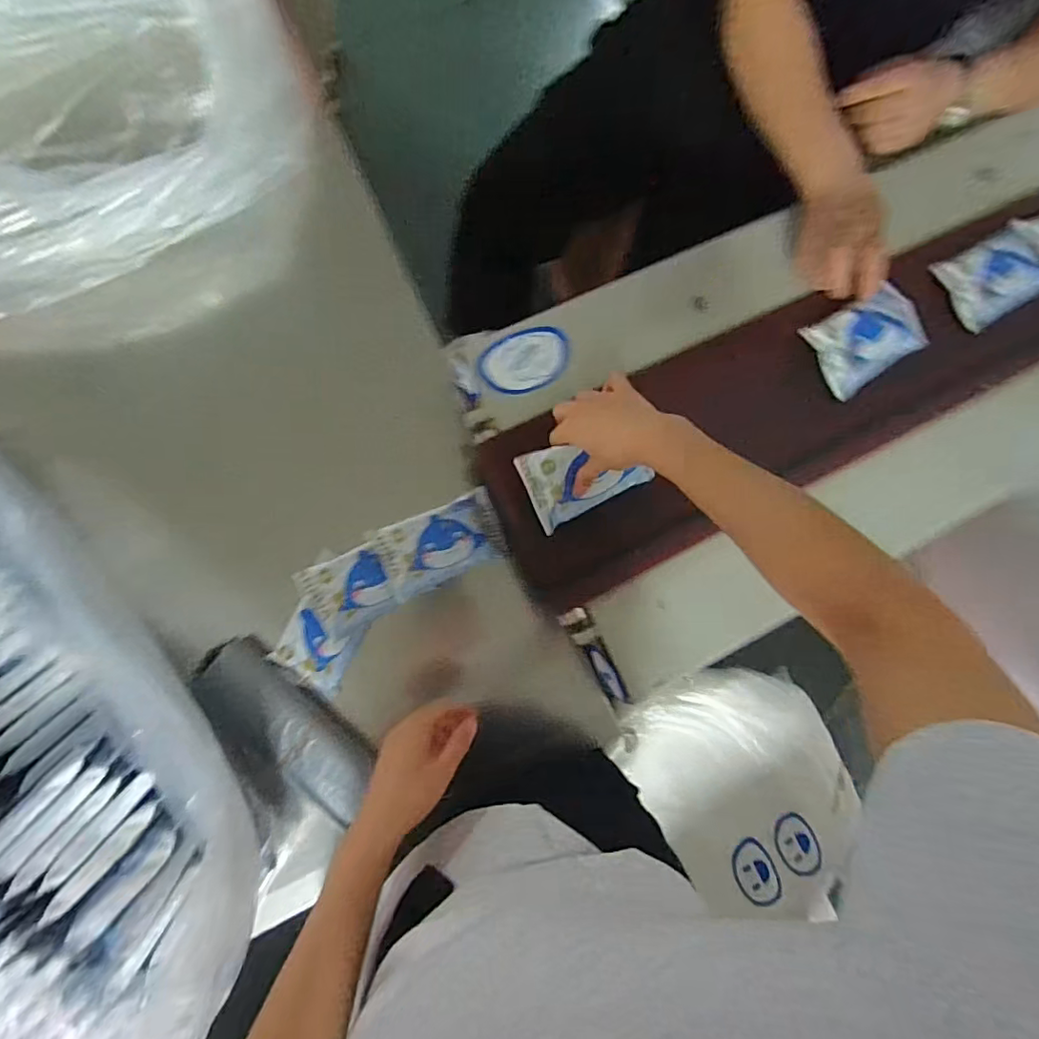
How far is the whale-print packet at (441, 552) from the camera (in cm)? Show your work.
Endpoints: (385, 565), (495, 515)
True size ≈ 13.6 cm
Apparent size = √((495 − 385)² + (565 − 515)²) = 121 px
Focal length ≈ 550 px
Depth = focal length × true size / apparent size = 550 × 13.6 / 121 = 61.8 cm
